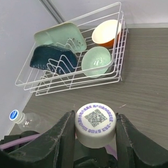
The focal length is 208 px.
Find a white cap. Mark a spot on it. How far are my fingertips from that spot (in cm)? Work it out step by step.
Where the fingertips would meet: at (96, 118), depth: about 14.9 cm
White cap: at (95, 123), depth: about 13.7 cm
Forward = object depth - fingertip depth = 13.7 - 14.9 = -1.2 cm
Right of the fingertips: about 0.0 cm
Down from the fingertips: about 0.2 cm
Distance = sqrt(forward^2 + right^2 + down^2) = sqrt((-1.2)^2 + 0.0^2 + 0.2^2) = 1.2 cm
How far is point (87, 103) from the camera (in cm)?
72.0
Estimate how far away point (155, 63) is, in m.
0.68
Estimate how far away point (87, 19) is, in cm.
84.9
